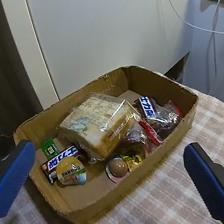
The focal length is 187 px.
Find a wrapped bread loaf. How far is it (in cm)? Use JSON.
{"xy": [97, 123], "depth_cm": 25.0}
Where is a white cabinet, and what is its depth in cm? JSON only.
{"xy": [92, 5], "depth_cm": 33.1}
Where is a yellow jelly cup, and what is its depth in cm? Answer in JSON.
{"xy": [72, 170], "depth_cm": 23.9}
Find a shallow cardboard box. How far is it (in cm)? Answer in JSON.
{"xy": [185, 117], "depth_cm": 23.8}
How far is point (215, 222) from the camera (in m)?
0.166
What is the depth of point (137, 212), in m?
0.202
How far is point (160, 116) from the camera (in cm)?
26.9
